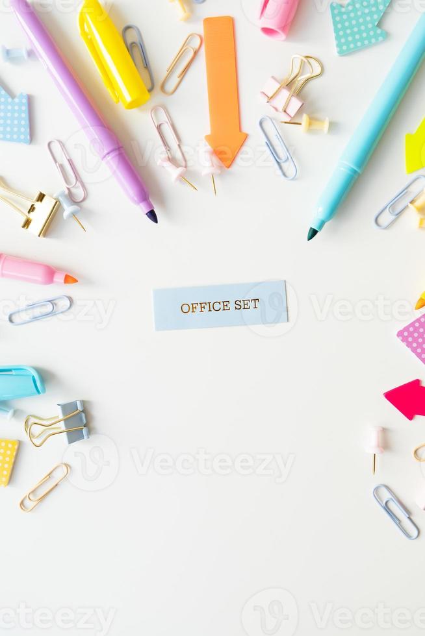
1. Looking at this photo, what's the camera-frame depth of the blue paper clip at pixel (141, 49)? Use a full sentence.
The camera sees the blue paper clip at pixel (141, 49) at a depth of 29.7 centimetres.
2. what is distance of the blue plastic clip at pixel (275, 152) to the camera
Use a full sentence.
The camera is separated from the blue plastic clip at pixel (275, 152) by 30.1 centimetres.
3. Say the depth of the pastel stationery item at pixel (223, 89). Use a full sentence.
The z-distance from the camera to the pastel stationery item at pixel (223, 89) is 29.8 centimetres.
